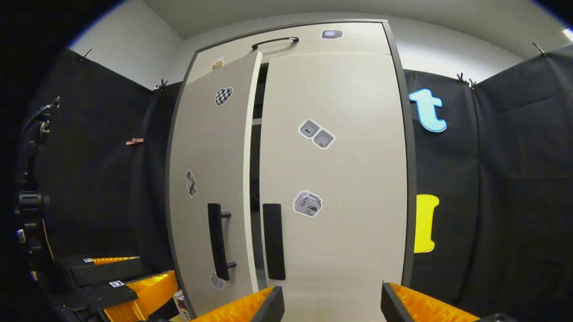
In the comparison between the point at x=494, y=119 and the point at x=336, y=81, the closer to the camera is the point at x=336, y=81.
The actual distance between the point at x=368, y=93 and the point at x=494, y=119 is close to 98.2 centimeters.
As for the point at x=380, y=218 and the point at x=368, y=93, the farther away is the point at x=368, y=93.
In camera coordinates, the point at x=150, y=193 has a depth of 104.9 centimeters.
